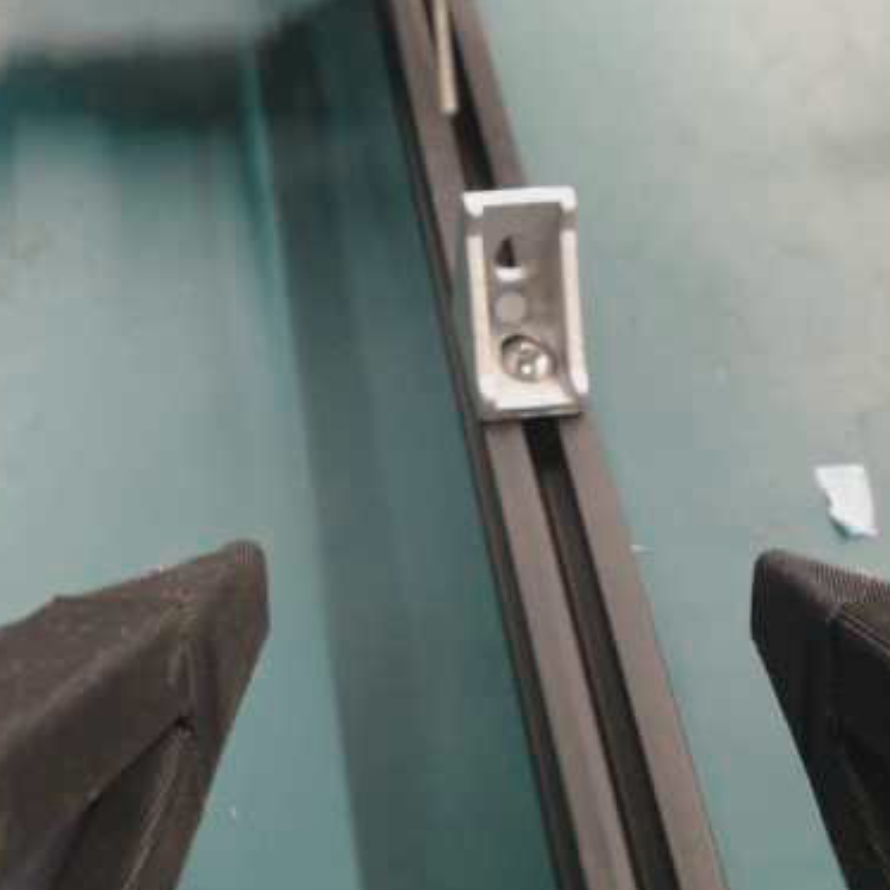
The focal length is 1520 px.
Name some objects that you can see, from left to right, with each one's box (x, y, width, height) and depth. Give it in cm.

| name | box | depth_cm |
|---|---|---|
| silver metal bracket | [455, 188, 133, 233] | 26.2 |
| metal screw | [500, 336, 57, 47] | 25.8 |
| white tape piece | [814, 464, 64, 74] | 29.8 |

